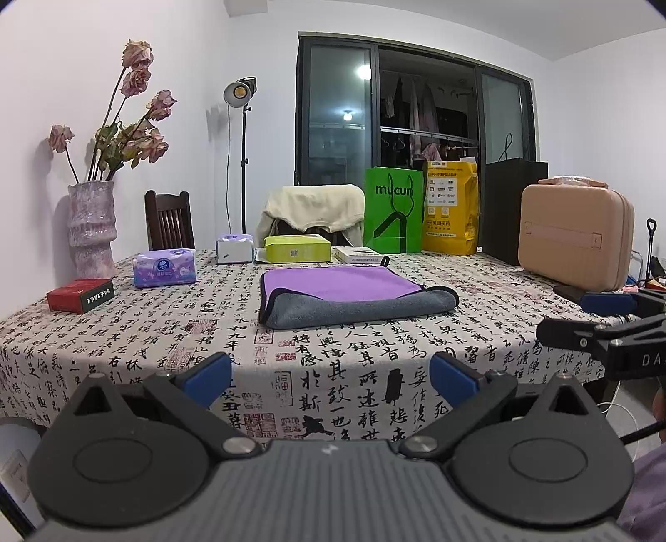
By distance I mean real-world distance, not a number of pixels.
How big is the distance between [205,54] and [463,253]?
1.86 meters

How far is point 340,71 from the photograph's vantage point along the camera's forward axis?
2.13 meters

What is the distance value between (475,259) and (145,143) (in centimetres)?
95.9

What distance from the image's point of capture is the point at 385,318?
42.4 centimetres

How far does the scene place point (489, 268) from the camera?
2.521 ft

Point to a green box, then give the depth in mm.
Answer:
[298, 248], 790 mm

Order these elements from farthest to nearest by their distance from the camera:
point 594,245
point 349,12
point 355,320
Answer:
point 349,12
point 594,245
point 355,320

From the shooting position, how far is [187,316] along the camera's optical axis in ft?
1.38

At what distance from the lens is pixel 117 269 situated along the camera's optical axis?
71.8cm

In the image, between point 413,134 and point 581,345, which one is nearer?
point 581,345

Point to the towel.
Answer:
(354, 298)

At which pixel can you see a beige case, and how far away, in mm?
(577, 242), 521 mm

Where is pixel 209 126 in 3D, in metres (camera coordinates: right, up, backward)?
(-0.811, 1.009, -1.797)

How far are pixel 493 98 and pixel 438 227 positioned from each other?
236.6 centimetres

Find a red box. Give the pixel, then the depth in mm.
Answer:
(80, 295), 392 mm

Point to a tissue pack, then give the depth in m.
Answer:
(165, 273), 0.558 m

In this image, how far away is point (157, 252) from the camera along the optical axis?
0.58m

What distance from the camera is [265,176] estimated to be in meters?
2.13

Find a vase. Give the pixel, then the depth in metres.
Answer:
(90, 229), 0.538 metres

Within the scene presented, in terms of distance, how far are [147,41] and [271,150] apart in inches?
53.44

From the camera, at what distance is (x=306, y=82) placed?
2.11 meters

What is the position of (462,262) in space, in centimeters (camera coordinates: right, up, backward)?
(37.5, 4.3, -83.6)

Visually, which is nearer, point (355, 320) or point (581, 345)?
point (581, 345)
